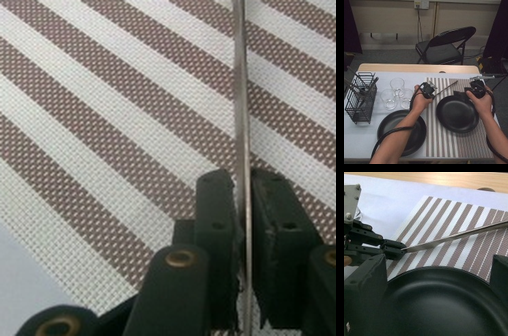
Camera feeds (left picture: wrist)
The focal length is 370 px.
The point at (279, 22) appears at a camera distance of 14.2 cm.
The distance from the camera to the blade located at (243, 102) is 11.0 cm.
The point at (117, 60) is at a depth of 14.6 cm.
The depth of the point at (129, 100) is 13.7 cm.
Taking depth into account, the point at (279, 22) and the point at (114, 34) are 6.6 cm apart.
